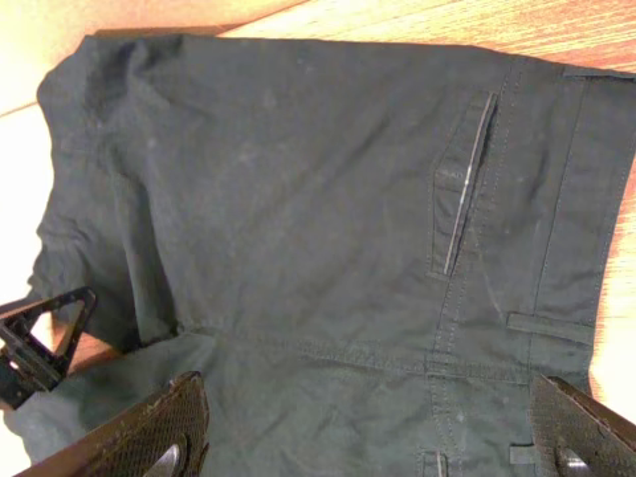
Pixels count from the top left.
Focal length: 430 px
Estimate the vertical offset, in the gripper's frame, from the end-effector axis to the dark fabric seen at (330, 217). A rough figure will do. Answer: Move 5 cm down.
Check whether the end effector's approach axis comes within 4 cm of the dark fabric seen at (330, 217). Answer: No.
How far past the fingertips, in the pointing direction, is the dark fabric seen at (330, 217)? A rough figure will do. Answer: 24 cm ahead.
